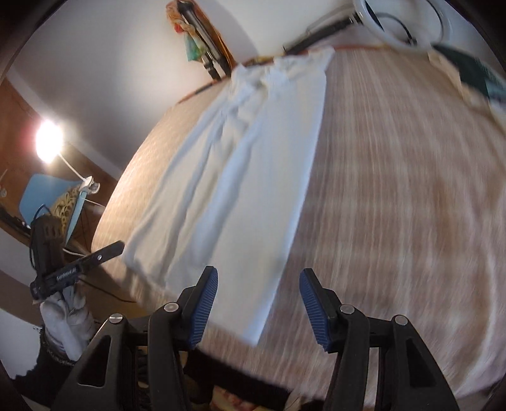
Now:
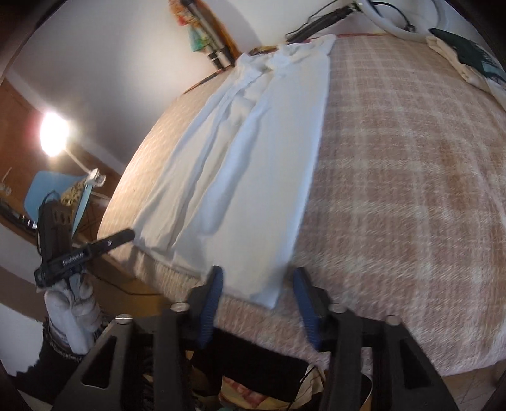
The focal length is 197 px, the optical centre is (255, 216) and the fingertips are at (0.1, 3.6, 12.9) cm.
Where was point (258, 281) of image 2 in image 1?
[246, 316]
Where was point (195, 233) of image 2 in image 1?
[186, 264]
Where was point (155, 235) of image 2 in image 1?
[148, 259]
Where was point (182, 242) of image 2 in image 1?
[174, 272]
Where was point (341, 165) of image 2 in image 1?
[330, 202]
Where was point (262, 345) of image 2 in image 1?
[246, 373]
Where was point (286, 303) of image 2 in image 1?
[269, 338]
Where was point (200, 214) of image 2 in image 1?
[192, 245]
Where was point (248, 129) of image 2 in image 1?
[240, 154]
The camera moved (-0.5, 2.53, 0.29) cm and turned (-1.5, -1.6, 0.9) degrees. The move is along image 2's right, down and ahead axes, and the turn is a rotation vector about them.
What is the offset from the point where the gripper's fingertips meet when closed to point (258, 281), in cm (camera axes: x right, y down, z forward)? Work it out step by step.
Same point in image 1: (246, 316)
Lens distortion: too large to triangulate
Depth ≈ 13.2 cm
Right of the camera = (x − centre x) × depth / focal length = (258 − 255) × 13.2 / 197 = 0.2 cm
Down from the camera = (y − centre y) × depth / focal length = (281 − 216) × 13.2 / 197 = 4.4 cm
From the fingertips = (right, down, depth) − fingertips = (0.2, 4.4, 13.2) − (0.1, 3.6, 12.9) = (0.1, 0.8, 0.3) cm
Between the fingers? yes
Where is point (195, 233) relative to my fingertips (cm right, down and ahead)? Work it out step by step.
Same point in image 1: (186, 264)
Lens distortion: too large to triangulate
Depth ≈ 17.6 cm
Right of the camera ≈ -5.6 cm
Down from the camera ≈ 1.5 cm
From the fingertips = (right, down, depth) − fingertips = (-5.6, 1.5, 17.6) − (0.1, 3.6, 12.9) = (-5.7, -2.1, 4.7) cm
Between the fingers? no
